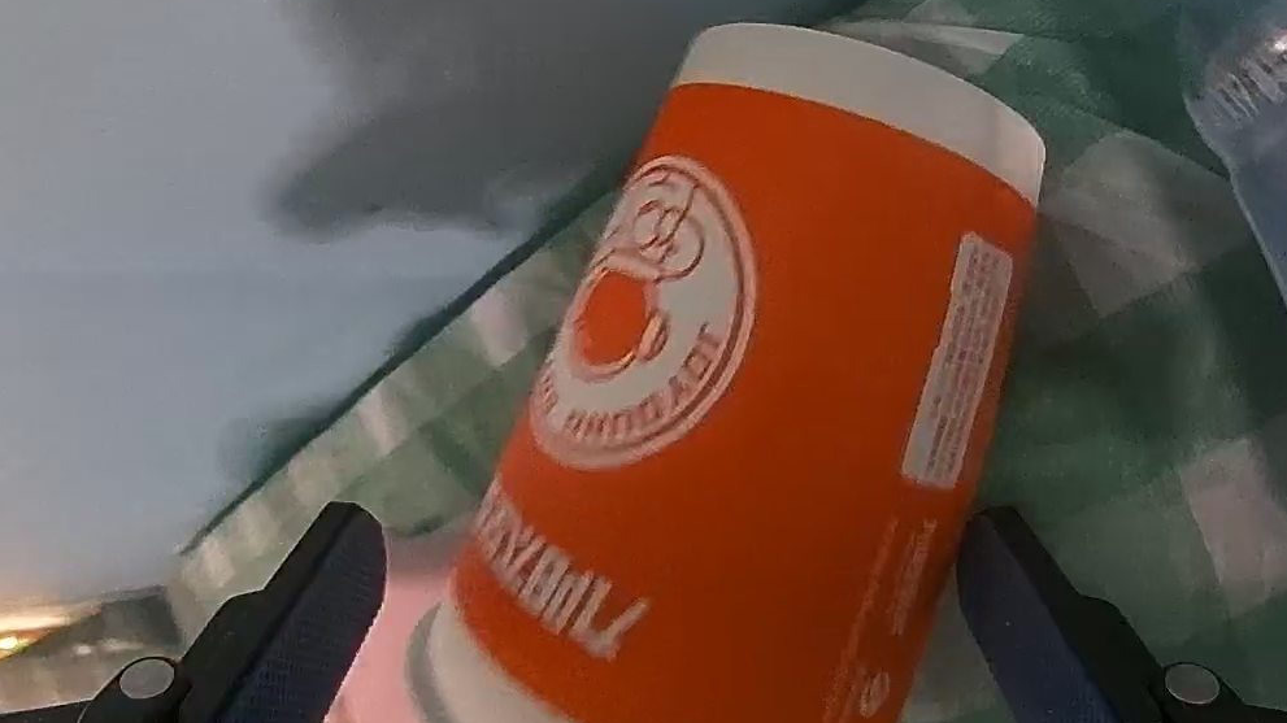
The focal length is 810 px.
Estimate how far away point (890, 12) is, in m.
0.146
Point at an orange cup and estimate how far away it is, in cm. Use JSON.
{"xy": [672, 654], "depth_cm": 8.8}
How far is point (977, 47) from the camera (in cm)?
13.6
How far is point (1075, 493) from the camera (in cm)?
12.7
